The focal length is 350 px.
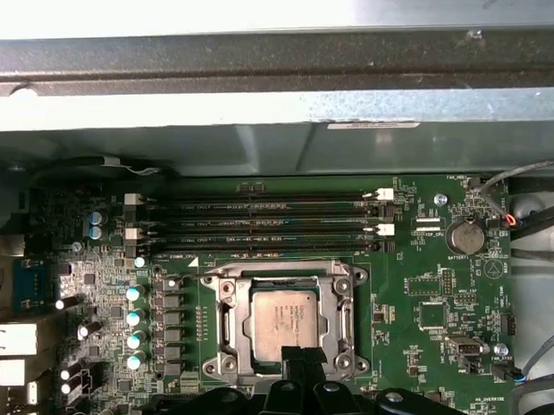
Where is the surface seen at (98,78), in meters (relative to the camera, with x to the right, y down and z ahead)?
(-0.037, -0.027, 0.073)

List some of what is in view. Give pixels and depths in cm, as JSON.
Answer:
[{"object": "cpu cover", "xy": [224, 327], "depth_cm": 21.4}]

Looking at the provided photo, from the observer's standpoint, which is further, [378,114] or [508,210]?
[508,210]

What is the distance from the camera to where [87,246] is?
220 millimetres

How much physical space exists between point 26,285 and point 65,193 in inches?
2.37

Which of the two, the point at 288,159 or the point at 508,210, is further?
the point at 508,210

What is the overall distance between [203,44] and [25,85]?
38mm

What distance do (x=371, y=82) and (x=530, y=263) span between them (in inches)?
9.07

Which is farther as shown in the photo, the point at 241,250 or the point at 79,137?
the point at 241,250

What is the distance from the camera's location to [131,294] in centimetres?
21.0

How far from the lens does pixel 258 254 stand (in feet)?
0.72

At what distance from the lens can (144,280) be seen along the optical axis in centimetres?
21.9

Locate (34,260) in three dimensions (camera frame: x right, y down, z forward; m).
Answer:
(-0.151, 0.033, 0.217)

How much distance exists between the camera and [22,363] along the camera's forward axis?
0.621ft

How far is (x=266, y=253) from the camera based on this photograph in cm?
21.9

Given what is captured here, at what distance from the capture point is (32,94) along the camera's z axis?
2.87 inches

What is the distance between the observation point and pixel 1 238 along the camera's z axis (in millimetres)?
194

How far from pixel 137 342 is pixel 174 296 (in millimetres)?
35
